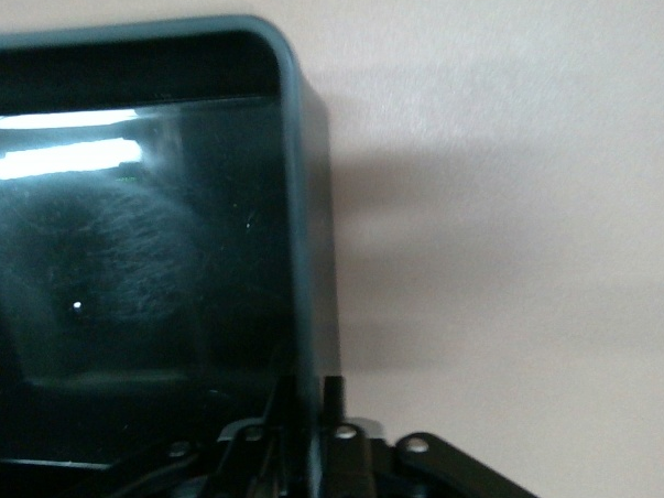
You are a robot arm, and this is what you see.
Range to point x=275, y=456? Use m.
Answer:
0.119 m.
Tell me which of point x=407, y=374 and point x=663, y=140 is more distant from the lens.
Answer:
Point x=407, y=374.
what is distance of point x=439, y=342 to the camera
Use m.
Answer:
0.232 m.
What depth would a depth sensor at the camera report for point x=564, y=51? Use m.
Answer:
0.191 m.
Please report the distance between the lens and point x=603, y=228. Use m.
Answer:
0.206 m.
